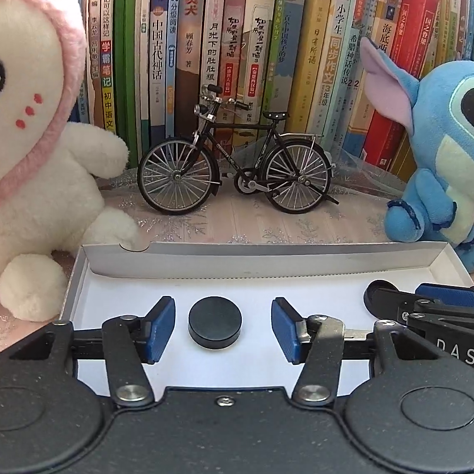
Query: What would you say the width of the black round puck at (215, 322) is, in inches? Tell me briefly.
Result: The black round puck at (215, 322) is roughly 1.3 inches across.
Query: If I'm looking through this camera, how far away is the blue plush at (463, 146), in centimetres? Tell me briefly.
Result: The z-distance from the camera to the blue plush at (463, 146) is 17.6 centimetres.
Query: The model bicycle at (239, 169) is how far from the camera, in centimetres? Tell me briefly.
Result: In camera coordinates, the model bicycle at (239, 169) has a depth of 27.2 centimetres.
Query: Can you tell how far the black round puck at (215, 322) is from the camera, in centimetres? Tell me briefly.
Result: The black round puck at (215, 322) is at a depth of 18.4 centimetres.
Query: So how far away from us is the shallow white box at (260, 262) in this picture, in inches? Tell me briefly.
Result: Measured from the camera, the shallow white box at (260, 262) is 8.3 inches away.
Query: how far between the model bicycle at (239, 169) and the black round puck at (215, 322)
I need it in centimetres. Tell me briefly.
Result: From the model bicycle at (239, 169) to the black round puck at (215, 322) it is 14.3 centimetres.
